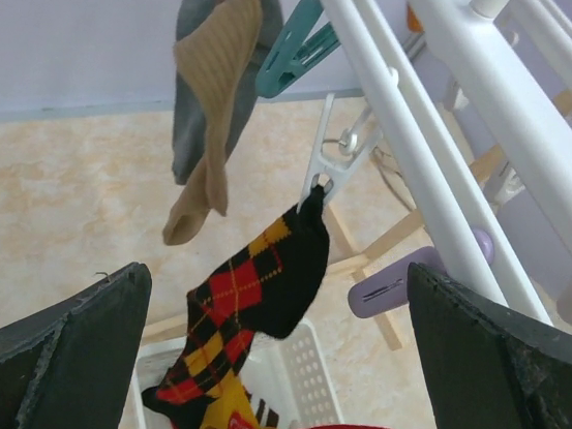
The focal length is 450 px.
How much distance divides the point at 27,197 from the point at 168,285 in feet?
0.67

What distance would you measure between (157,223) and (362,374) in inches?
13.67

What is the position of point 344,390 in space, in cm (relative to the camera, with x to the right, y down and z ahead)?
(7.8, 23.4, 59.3)

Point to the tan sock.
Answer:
[209, 103]

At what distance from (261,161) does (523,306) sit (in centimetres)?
62.4

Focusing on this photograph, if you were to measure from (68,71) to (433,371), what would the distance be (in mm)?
630

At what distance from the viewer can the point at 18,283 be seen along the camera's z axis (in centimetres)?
49.0

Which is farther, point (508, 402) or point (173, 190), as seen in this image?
point (173, 190)

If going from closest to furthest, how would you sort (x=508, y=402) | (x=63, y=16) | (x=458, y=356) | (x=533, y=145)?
(x=508, y=402)
(x=458, y=356)
(x=533, y=145)
(x=63, y=16)

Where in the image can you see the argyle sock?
(245,300)

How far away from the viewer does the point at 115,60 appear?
0.62m

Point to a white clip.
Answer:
[326, 165]

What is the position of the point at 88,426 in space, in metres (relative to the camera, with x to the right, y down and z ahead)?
(-0.045, 0.048, 0.100)

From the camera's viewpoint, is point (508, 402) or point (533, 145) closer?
point (508, 402)

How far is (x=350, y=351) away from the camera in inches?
24.58

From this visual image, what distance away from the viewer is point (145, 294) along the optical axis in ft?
0.47

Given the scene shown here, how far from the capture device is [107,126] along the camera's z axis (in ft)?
2.10

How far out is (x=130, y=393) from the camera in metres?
0.45

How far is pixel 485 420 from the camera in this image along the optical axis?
0.09 m

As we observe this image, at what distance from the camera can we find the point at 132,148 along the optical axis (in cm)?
63.9
